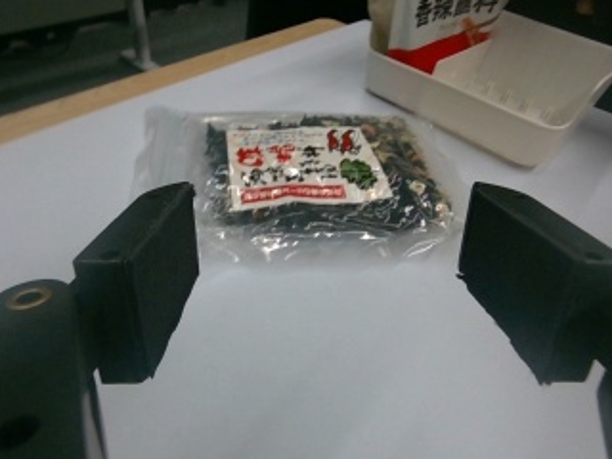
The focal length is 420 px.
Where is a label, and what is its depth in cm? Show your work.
Location: (303, 165)
Edges: (230, 171), (379, 163)
Apparent size = √((379 − 230)² + (171 − 163)²) = 149 px
Actual size ≈ 11.9 cm
Depth = focal length × actual size ÷ apparent size = 420 × 11.9 ÷ 149 = 33.5 cm
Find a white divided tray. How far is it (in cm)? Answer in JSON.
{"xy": [507, 92], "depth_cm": 49.7}
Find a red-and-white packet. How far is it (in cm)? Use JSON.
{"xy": [437, 25], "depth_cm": 43.0}
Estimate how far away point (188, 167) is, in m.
0.326
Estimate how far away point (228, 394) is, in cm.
22.2
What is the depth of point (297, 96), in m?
0.461
